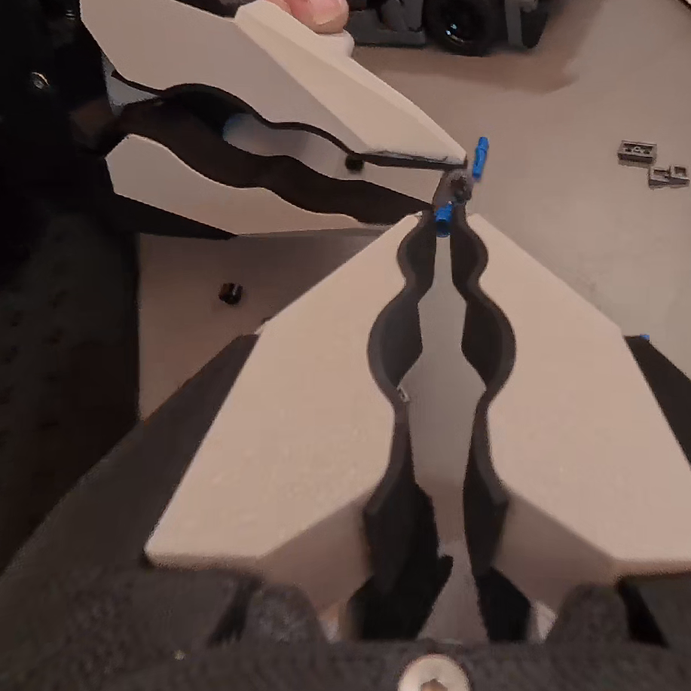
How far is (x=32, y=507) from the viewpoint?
26.6 cm

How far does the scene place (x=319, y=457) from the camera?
0.078m

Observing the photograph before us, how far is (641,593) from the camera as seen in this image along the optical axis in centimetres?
6.0

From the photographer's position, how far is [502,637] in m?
0.195

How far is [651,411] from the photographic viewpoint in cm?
7.7

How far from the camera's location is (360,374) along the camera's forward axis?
0.088m

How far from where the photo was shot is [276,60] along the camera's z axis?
0.465ft

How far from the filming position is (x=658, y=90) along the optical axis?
0.262 metres

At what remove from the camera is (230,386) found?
0.292ft
